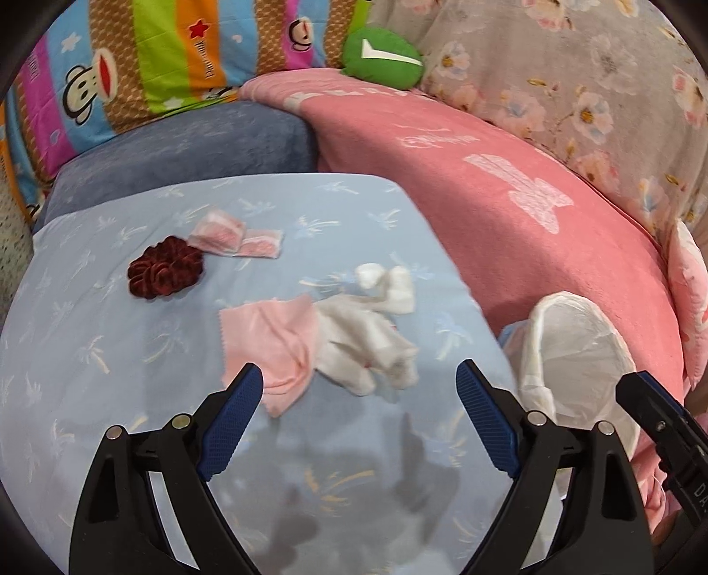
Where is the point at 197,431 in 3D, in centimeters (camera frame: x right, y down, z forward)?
(-5.0, 4.4, 6.4)

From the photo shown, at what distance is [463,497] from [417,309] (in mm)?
174

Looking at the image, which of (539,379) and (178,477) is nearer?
(178,477)

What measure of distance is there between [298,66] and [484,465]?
1.191 m

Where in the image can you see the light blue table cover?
[110,354]

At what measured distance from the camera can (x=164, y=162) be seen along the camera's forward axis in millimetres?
405

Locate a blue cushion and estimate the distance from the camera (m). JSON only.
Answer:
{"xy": [177, 159], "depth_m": 0.422}

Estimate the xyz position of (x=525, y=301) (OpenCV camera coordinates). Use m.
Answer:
(0.258, 0.020, 0.370)

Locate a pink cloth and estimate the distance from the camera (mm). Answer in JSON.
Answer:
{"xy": [270, 341], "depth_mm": 203}

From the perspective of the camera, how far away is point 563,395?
348 millimetres

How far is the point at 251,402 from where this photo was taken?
0.313ft

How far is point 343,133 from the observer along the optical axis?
1.686ft

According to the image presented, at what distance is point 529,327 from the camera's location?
24.9cm

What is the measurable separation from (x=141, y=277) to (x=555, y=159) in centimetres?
113.4

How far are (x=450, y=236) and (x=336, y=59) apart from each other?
991 mm

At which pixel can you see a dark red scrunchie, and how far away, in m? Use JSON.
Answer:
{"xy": [166, 272], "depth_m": 0.195}

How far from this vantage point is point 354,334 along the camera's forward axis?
190 mm

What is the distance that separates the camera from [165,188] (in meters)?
0.320

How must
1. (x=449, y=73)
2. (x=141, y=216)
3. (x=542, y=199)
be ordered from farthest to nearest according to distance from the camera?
(x=449, y=73)
(x=542, y=199)
(x=141, y=216)

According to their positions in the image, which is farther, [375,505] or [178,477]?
[375,505]

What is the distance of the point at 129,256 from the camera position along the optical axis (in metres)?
0.231
